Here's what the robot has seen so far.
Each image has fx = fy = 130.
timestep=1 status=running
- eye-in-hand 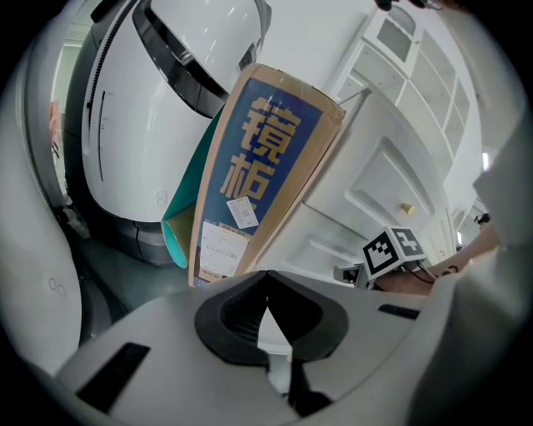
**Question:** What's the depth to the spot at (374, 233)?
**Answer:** That's 22.2 cm.

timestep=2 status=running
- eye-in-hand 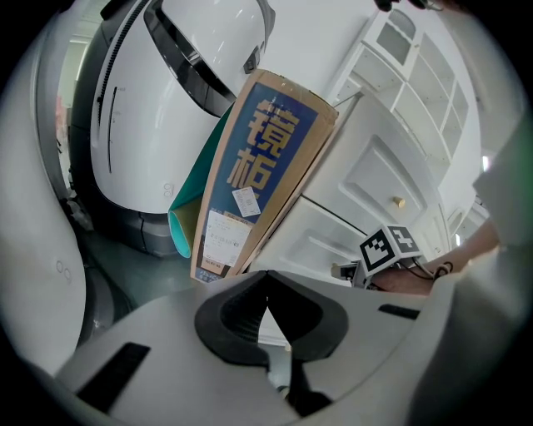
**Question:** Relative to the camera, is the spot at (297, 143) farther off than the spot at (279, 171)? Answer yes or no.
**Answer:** no

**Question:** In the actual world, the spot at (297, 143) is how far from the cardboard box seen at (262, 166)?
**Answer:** Approximately 6.7 cm.

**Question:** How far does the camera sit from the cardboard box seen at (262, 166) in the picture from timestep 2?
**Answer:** It's 20.5 cm away.

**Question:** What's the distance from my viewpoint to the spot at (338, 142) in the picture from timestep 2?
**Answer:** I'd estimate 18.1 cm.

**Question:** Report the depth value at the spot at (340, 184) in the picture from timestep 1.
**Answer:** About 18.7 cm.

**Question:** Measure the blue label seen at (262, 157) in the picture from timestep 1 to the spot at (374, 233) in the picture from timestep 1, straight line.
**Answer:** Approximately 27.5 cm.

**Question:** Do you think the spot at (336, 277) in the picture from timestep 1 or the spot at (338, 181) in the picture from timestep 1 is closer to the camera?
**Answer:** The spot at (338, 181) in the picture from timestep 1 is closest.

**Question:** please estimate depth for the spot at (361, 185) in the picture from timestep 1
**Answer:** Close to 18.2 cm.

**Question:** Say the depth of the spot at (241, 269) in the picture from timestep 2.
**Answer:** About 38.1 cm from the camera.

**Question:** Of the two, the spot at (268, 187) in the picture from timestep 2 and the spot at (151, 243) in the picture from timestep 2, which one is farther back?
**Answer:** The spot at (151, 243) in the picture from timestep 2 is further.

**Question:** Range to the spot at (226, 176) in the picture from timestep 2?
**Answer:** Looks like 21.9 cm.

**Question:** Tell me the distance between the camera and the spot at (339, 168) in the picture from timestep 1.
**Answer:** The spot at (339, 168) in the picture from timestep 1 sits about 17.6 cm away.

